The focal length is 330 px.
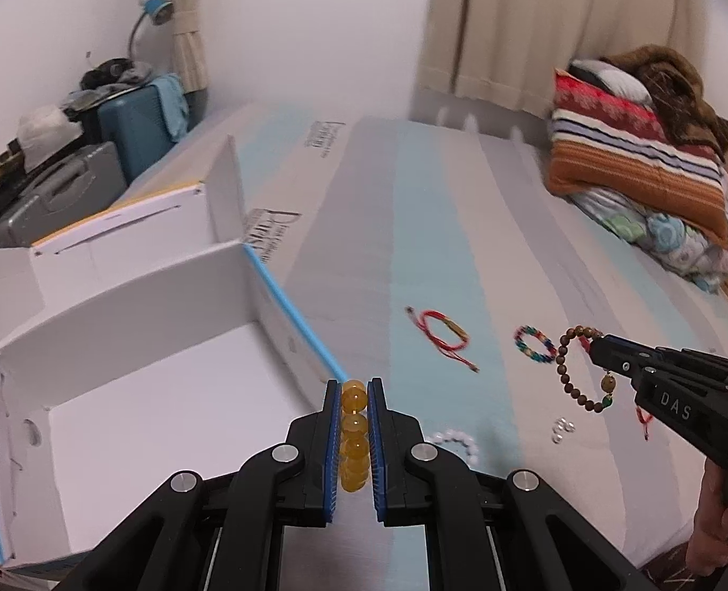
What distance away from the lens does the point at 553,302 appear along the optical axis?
486 millimetres

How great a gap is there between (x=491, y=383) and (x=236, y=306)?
31.6cm

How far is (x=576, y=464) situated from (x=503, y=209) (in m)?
0.609

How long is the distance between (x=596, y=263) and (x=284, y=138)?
925 millimetres

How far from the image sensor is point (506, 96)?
917 mm

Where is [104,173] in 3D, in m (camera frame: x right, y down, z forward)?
(-0.713, -0.355, 0.647)

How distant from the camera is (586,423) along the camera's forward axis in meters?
0.321

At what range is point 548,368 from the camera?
381 millimetres

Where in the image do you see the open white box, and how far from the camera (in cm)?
[154,391], 30.4 cm

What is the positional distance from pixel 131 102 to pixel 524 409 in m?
1.172

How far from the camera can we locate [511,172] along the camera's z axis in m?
0.905

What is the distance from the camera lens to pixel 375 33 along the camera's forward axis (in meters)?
0.890

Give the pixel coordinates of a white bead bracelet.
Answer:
[457,438]

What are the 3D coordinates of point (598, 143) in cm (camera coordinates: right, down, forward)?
(69.0, -45.7, 69.9)

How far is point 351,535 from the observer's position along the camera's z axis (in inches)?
8.97

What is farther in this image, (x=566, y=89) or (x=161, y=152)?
(x=161, y=152)

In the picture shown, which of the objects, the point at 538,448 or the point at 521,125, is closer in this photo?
the point at 538,448

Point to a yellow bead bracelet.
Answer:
[354,433]

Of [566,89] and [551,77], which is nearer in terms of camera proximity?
[566,89]

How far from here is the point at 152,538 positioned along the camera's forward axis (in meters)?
0.043
